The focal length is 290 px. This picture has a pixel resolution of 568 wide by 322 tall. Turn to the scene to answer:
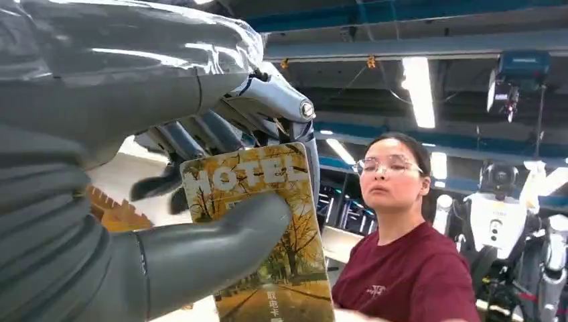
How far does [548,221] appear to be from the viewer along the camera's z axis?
150.2cm

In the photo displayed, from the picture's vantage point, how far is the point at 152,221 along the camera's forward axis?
818mm
